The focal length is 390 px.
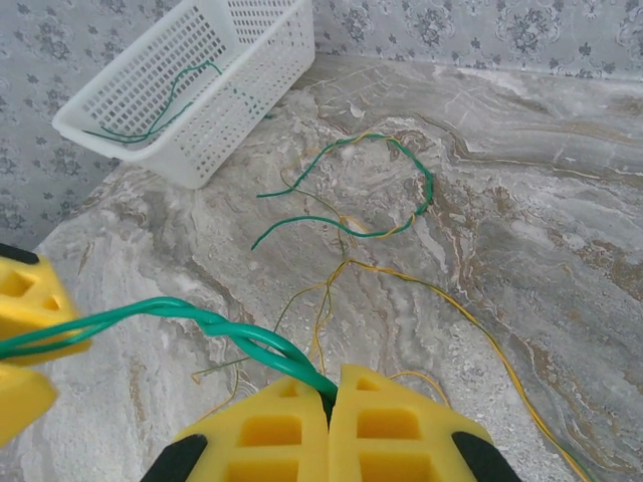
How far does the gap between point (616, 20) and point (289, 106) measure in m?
0.370

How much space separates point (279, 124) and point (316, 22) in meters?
0.183

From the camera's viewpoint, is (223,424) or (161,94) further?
(161,94)

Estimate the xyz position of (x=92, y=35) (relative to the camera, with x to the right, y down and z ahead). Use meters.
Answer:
(-0.351, -0.314, 0.592)

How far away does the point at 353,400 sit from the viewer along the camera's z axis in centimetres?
7.5

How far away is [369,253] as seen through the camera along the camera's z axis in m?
0.371

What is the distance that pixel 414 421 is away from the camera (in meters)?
0.069

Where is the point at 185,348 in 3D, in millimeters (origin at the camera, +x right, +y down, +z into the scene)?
(-134, 105, 381)

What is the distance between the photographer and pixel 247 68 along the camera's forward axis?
46.2cm

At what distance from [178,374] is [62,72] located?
500mm

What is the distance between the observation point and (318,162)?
18.32 inches

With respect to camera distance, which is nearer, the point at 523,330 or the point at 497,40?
the point at 523,330

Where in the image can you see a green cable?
[152,306]

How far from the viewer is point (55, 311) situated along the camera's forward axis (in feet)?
0.451

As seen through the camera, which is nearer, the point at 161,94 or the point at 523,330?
the point at 523,330

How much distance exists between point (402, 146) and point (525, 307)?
0.219 m

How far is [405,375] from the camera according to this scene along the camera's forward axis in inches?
11.78

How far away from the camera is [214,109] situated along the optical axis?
450mm
